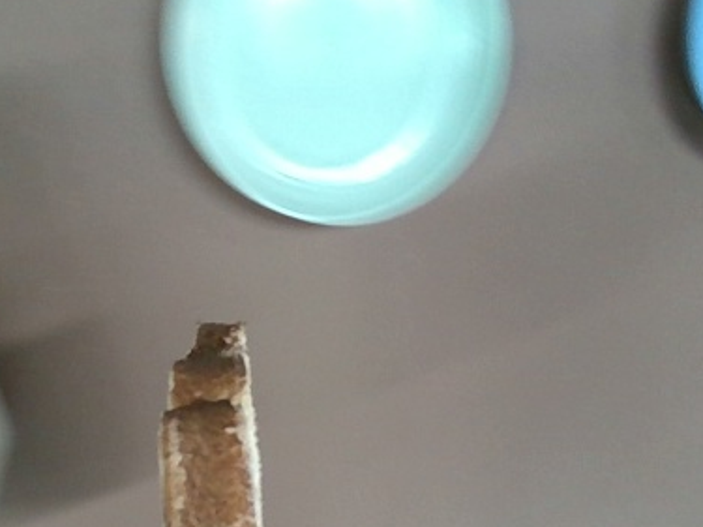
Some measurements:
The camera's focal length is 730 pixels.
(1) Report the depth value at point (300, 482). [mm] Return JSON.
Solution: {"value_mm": 521}
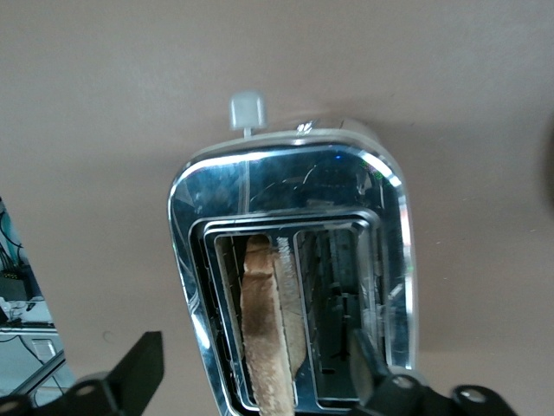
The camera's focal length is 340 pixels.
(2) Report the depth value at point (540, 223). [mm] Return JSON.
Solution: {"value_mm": 347}
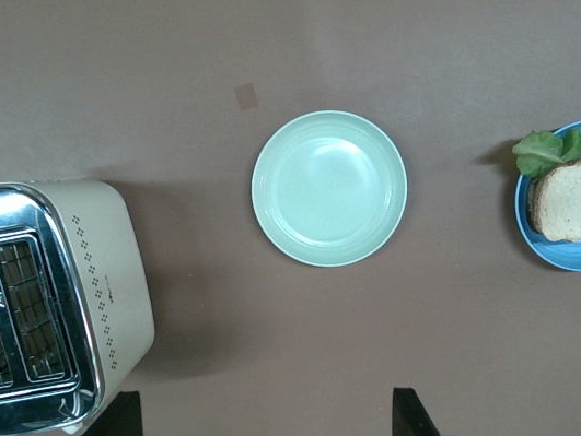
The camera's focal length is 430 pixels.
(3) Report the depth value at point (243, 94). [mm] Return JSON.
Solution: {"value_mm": 559}
